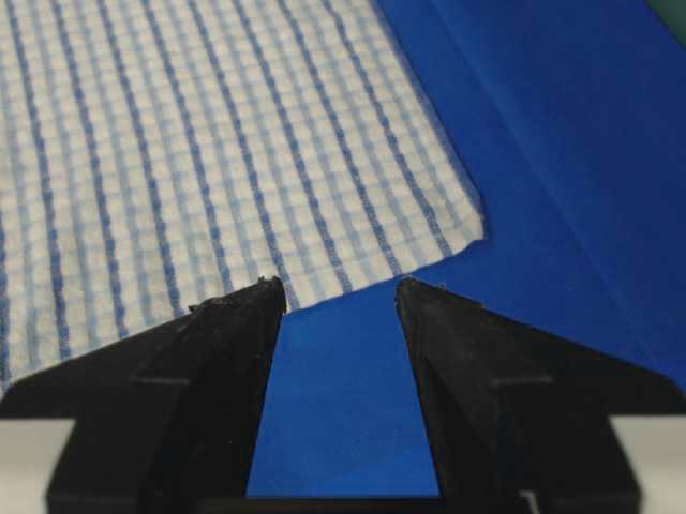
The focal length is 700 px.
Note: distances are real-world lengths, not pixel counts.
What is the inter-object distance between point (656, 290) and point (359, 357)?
0.153 meters

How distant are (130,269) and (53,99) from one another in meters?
0.120

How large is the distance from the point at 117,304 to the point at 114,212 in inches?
2.12

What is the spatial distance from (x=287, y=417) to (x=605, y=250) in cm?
18.4

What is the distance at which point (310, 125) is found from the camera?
1.302 ft

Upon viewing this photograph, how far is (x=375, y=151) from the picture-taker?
0.390m

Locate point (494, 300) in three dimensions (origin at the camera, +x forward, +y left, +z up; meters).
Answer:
(0.348, -0.078, -0.017)

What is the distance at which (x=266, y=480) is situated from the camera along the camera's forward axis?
302mm

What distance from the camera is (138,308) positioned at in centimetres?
34.1

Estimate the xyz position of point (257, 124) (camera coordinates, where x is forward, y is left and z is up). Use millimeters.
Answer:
(396, 46, 81)

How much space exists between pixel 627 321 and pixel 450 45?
197 millimetres

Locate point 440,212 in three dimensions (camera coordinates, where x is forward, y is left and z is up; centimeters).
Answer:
(37.5, -5.5, 2.9)

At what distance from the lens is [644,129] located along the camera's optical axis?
0.392 m

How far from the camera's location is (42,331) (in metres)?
0.333

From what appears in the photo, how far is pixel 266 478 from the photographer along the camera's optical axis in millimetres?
303

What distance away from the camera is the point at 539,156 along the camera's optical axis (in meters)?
0.386

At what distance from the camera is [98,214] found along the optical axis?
0.365m

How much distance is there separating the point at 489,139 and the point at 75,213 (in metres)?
0.230
